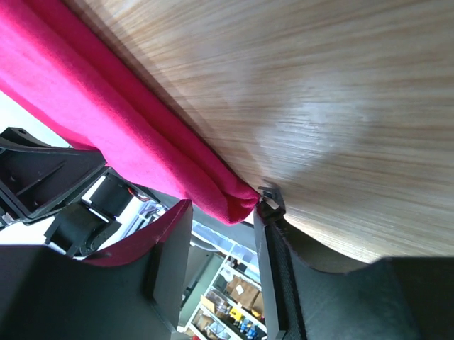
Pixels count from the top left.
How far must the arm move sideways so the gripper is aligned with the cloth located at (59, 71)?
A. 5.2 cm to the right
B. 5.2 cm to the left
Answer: B
